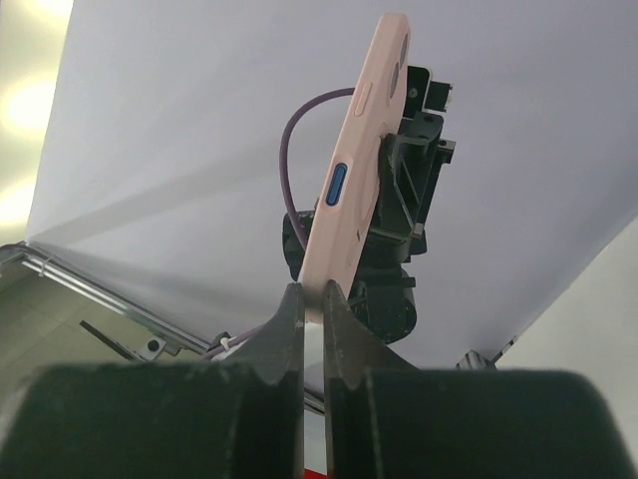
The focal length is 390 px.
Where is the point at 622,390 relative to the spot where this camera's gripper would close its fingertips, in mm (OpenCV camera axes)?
(347, 158, 284)

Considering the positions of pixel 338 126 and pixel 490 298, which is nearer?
pixel 338 126

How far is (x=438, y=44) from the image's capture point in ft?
1.862

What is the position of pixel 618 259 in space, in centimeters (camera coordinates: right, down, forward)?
(41.8, 3.3, 53.3)

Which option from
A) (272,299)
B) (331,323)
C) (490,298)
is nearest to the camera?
(331,323)

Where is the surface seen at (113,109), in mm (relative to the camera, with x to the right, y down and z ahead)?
(-359, -222, 678)

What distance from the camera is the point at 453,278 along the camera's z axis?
2.349ft

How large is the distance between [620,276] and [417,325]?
1.153 ft

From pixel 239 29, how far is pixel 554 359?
26.73 inches

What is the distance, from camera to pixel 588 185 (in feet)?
2.020

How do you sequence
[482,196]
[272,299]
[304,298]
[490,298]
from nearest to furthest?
[304,298]
[482,196]
[490,298]
[272,299]

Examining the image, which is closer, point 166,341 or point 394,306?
point 394,306

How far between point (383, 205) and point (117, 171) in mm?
646

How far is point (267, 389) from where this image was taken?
0.136 ft

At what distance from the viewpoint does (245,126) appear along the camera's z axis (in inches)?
25.82

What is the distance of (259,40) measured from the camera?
598mm

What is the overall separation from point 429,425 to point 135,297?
916mm

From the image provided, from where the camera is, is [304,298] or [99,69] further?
[99,69]

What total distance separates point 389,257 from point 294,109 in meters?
0.375

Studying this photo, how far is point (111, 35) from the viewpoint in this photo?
0.629 metres

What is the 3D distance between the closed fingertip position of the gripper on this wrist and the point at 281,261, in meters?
0.606

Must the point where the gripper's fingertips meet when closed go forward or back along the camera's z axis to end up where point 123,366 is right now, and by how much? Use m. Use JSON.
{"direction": "back", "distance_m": 0.116}

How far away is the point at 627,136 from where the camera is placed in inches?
22.88

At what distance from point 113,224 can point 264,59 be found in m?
0.444

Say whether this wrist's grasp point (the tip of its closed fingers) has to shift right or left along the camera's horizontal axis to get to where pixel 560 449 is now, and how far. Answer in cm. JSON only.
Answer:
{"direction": "right", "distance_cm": 2.0}

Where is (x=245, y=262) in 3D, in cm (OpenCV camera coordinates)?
(-14.3, 5.1, 76.5)

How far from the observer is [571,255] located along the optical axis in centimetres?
65.6
